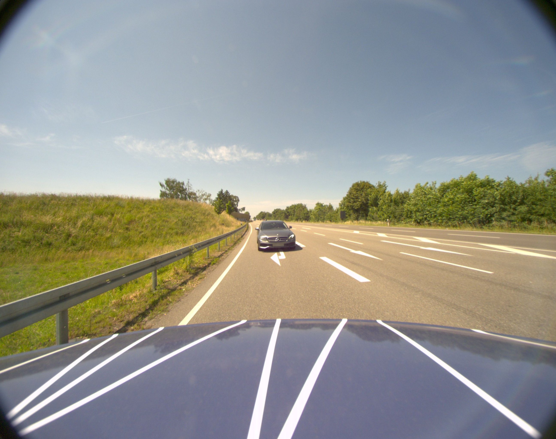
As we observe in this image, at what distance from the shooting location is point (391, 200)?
33.3 metres

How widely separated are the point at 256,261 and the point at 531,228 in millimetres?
22565

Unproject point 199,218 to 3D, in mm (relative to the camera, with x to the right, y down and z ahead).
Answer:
(-13904, -603, 34121)

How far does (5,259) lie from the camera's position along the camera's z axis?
1600cm

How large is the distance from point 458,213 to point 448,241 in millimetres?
12505

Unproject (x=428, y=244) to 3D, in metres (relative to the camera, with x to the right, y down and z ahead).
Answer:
(8.32, 1.24, 10.90)

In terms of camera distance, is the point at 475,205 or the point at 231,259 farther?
the point at 475,205

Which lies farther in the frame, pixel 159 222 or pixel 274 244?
pixel 159 222

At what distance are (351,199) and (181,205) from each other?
33839 mm

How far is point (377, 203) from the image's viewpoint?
36178mm

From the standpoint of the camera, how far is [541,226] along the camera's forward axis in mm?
15147

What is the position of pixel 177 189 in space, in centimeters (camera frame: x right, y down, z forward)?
(-3784, -1213, 7269)

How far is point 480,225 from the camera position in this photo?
1897 cm

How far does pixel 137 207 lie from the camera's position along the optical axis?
2756 centimetres

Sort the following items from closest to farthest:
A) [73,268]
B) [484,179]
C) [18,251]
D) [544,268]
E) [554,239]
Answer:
1. [544,268]
2. [554,239]
3. [73,268]
4. [18,251]
5. [484,179]

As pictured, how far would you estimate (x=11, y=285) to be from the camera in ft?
35.8

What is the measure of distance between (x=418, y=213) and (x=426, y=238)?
47.3ft

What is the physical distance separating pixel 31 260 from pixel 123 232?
705 cm

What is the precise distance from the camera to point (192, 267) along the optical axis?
6431mm

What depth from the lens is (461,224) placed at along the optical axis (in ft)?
70.8

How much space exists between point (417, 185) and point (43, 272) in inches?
1696

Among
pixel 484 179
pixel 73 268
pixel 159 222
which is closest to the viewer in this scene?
pixel 73 268

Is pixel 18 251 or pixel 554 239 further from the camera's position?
pixel 18 251
